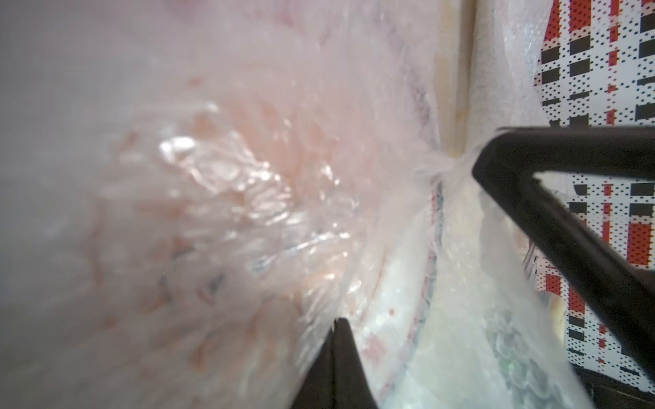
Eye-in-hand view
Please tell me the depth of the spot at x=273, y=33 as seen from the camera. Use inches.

2.6

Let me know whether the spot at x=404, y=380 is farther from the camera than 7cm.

yes

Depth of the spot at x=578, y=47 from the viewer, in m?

0.359

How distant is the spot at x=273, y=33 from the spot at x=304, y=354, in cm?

9.8

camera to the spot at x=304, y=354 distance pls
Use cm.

8.3

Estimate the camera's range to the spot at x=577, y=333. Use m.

0.444

